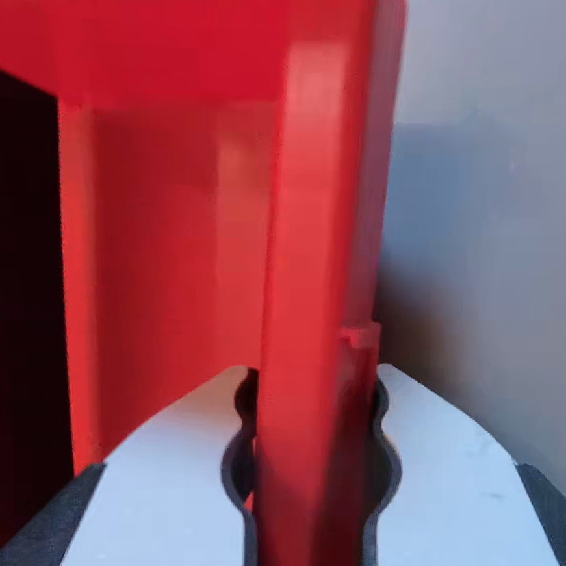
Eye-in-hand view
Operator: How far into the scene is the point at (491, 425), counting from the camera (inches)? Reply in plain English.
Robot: The z-distance from the camera to the point at (491, 425) is 5.2 inches.
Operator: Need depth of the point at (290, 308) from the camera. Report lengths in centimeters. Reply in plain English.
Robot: The point at (290, 308) sits 9.9 centimeters from the camera.
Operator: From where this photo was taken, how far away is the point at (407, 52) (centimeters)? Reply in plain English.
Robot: Seen from the camera, the point at (407, 52) lies at a depth of 14.3 centimeters.
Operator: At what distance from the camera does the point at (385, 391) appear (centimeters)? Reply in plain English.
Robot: Seen from the camera, the point at (385, 391) lies at a depth of 11.1 centimeters.
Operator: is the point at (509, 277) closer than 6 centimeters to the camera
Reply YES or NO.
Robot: NO
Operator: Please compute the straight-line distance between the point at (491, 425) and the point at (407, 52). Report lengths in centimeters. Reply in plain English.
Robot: The real-world distance between the point at (491, 425) and the point at (407, 52) is approximately 9.5 centimeters.
